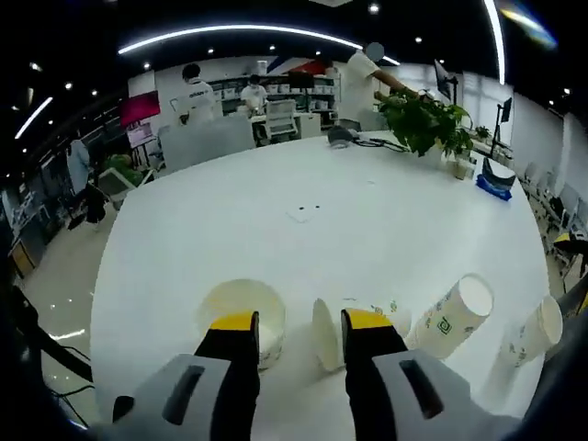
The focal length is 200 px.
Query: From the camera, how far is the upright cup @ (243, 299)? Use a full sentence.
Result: The upright cup @ (243, 299) lies at roughly 14.2 cm from the camera.
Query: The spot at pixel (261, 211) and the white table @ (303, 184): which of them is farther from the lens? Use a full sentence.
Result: Measured from the camera, the farther of the spot at pixel (261, 211) and the white table @ (303, 184) is the white table @ (303, 184).
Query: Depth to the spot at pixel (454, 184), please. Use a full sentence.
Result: Along the camera's viewing axis, the spot at pixel (454, 184) is 51.2 cm out.
